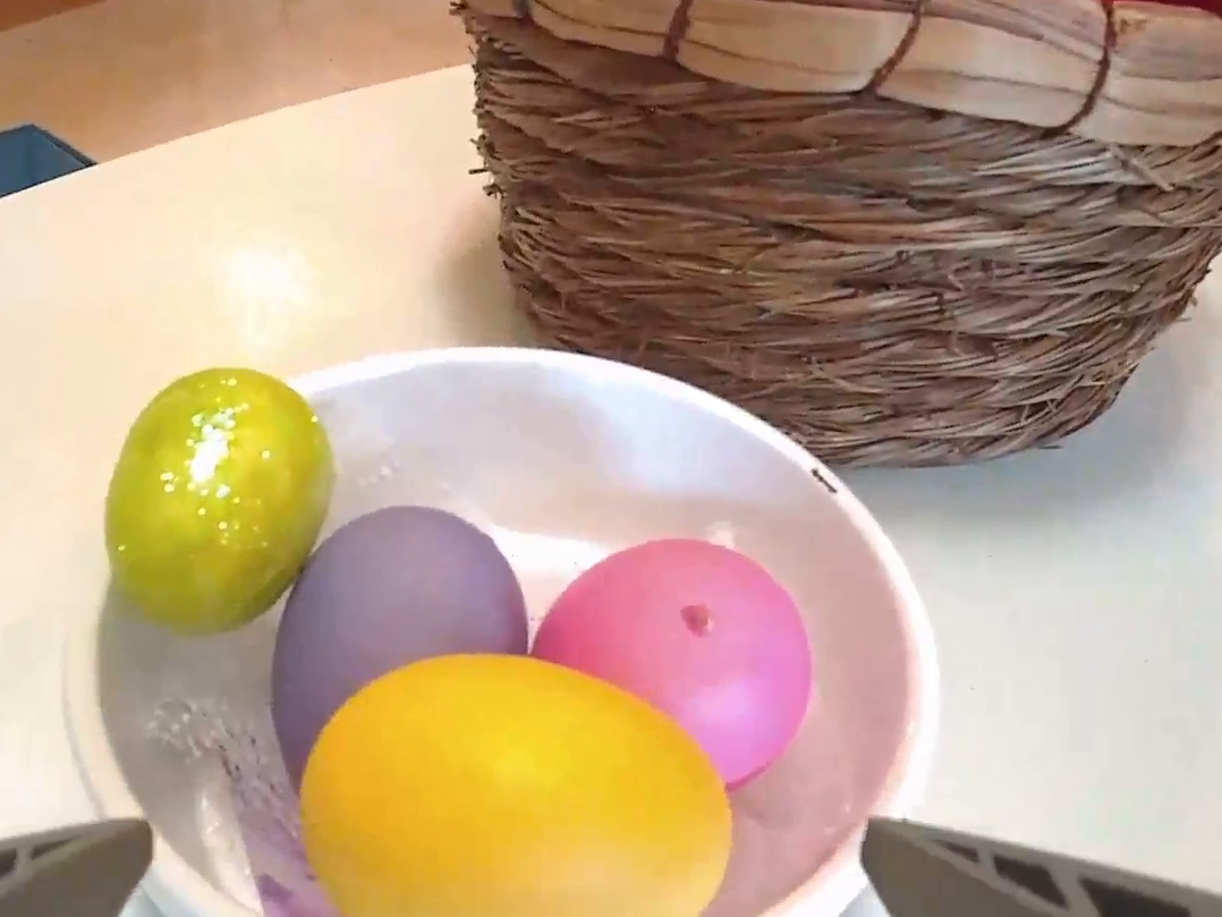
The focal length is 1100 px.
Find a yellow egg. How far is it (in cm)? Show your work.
Location: (510, 817)
Edges: (302, 817), (730, 817)
Size in pixels = 730 − 302 = 428 px
Real size ≈ 5.4 cm
Distance from the camera = focal length × real size / size in pixels = 1100 × 5.4 / 428 = 13.9 cm
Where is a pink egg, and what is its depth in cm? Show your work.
Location: (692, 630)
Edges: (587, 571), (804, 715)
Size in pixels = √((804 − 587)² + (715 − 571)²) = 260 px
Real size ≈ 3.8 cm
Distance from the camera = focal length × real size / size in pixels = 1100 × 3.8 / 260 = 16.1 cm
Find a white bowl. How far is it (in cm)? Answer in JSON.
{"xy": [580, 458], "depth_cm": 23.1}
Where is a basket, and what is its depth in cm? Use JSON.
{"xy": [893, 201], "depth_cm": 22.7}
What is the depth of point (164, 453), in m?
0.166
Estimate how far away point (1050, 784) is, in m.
0.217
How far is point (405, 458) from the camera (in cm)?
22.8
